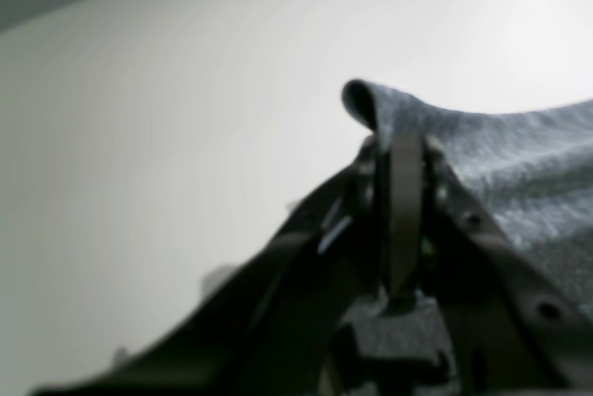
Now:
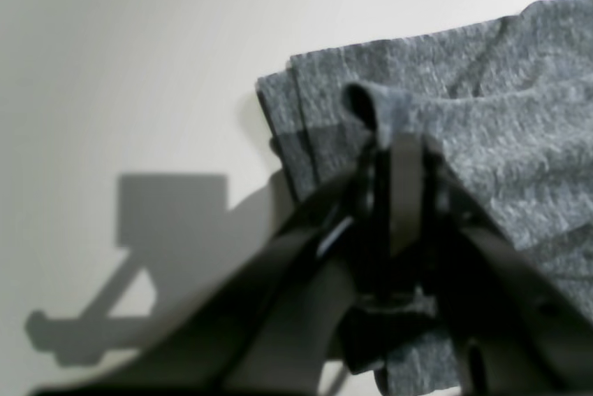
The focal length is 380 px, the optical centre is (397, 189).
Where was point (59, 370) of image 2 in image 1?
out of view
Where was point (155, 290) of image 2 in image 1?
out of view
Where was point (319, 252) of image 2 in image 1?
on the gripper
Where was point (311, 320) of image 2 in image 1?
on the gripper
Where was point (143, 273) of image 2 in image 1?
out of view
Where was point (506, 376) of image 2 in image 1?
on the gripper
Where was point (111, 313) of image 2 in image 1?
out of view
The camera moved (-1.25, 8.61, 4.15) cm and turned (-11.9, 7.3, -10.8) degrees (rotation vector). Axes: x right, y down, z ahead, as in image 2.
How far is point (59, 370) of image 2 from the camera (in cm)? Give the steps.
In image 1: out of view, so can't triangulate
Depth ≈ 15.6 cm
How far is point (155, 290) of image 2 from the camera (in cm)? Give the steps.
In image 1: out of view, so can't triangulate
Depth ≈ 16.8 cm
